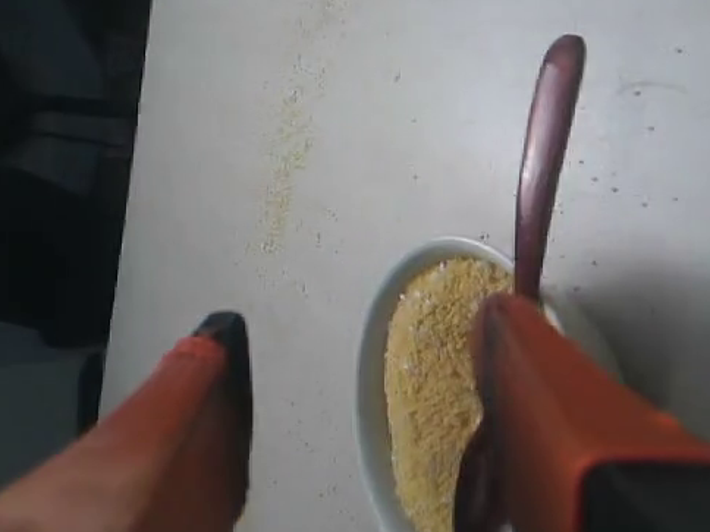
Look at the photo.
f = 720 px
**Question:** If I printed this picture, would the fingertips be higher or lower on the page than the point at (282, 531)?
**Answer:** higher

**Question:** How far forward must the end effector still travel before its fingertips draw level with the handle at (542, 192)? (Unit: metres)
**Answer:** 0.10

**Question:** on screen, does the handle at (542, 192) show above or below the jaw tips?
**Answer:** above

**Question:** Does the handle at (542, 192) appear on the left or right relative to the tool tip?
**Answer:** right

